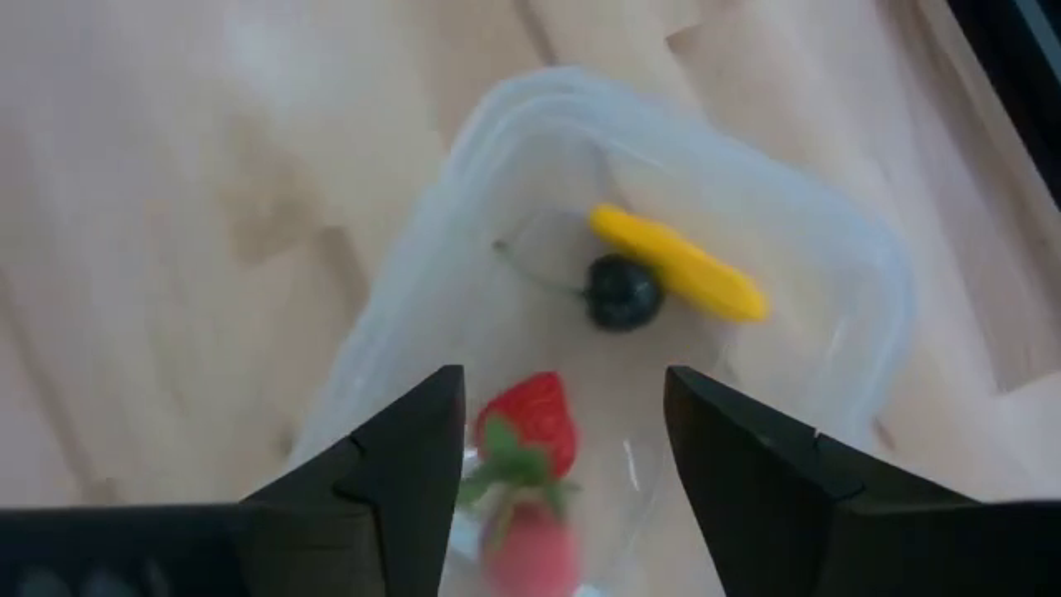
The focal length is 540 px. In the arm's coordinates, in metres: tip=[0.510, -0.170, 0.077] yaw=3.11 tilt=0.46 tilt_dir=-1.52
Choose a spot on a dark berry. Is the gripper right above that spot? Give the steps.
Dark berry: pixel (622, 297)
Where the gripper would land: (568, 370)
Offset right in the picture ~ 0.015 m
Offset up in the picture ~ 0.022 m
Picture right, in the arm's axes = (cos(yaw), sin(yaw)) = (cos(3.11), sin(3.11)) = (-1.000, 0.032)
Picture up, in the arm's axes = (-sin(yaw), cos(yaw)) = (-0.032, -1.000)
Move = offset right * picture right + offset up * picture up = 0.015 * (-1.000, 0.032) + 0.022 * (-0.032, -1.000) = (-0.016, -0.022) m
Goal = tip + move = (0.510, -0.170) + (-0.016, -0.022) = (0.494, -0.192) m
Distance to move = sqrt((-0.016)**2 + (-0.022)**2) = 0.027 m
Lined up (within 0.02 m)? 0.027 >= 0.02, so no
